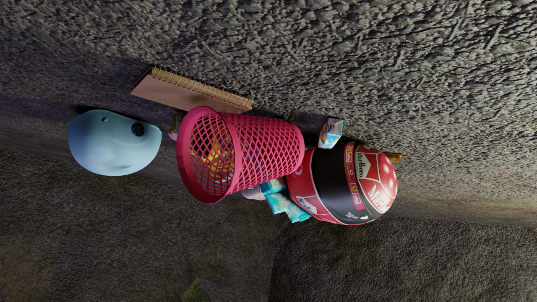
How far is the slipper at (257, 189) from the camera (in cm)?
122.8
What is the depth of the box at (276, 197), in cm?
99.0
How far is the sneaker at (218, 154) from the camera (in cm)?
95.2
